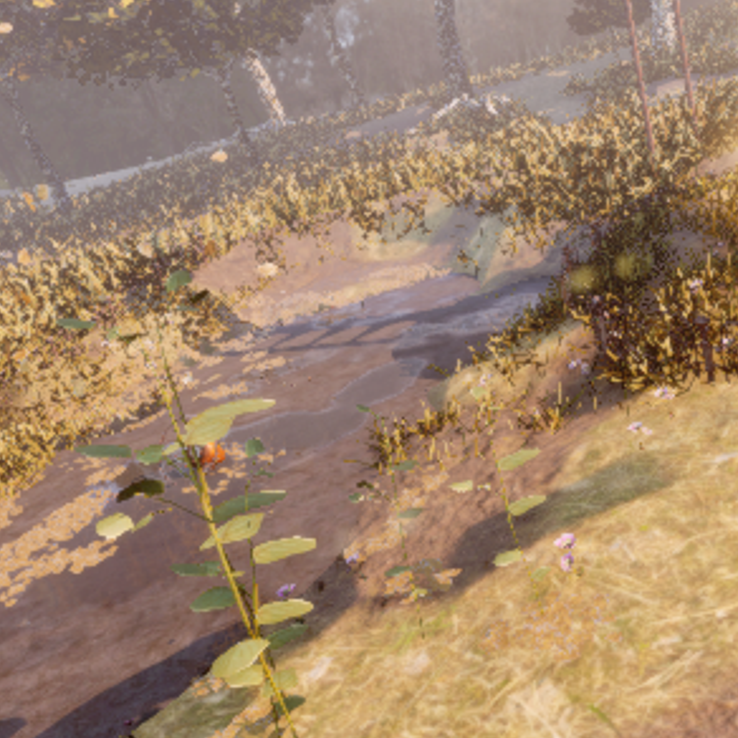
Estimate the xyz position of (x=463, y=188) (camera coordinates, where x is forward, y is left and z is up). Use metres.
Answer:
(24.47, -3.04, 5.45)

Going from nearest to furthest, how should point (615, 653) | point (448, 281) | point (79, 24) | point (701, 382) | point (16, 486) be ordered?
point (615, 653) → point (701, 382) → point (16, 486) → point (448, 281) → point (79, 24)

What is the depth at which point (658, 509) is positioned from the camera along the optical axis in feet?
21.1

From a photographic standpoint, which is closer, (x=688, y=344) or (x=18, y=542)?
(x=688, y=344)

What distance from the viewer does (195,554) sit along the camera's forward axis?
9.69m

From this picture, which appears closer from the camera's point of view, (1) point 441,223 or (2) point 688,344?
(2) point 688,344

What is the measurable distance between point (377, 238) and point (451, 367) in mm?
12585

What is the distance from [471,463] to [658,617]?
4113 millimetres

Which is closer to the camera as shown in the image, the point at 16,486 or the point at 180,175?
the point at 16,486

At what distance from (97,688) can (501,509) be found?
3986mm

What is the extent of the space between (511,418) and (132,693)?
202 inches

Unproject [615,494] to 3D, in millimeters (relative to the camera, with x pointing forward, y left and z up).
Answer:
(6984, -2246, -1132)

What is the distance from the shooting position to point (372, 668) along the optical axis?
20.6 ft

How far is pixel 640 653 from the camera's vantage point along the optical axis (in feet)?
16.2

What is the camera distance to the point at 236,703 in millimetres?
6540

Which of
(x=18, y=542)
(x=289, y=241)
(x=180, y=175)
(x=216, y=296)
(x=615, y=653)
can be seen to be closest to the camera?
(x=615, y=653)

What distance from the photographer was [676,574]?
5.54 meters

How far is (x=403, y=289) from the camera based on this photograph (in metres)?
21.2

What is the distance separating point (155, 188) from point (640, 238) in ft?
156

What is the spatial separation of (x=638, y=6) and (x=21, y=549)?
45.2 metres

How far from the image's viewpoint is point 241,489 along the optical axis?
11.2 m

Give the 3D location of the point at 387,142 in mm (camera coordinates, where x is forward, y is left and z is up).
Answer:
(47768, -1500, 13099)

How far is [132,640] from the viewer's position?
828cm
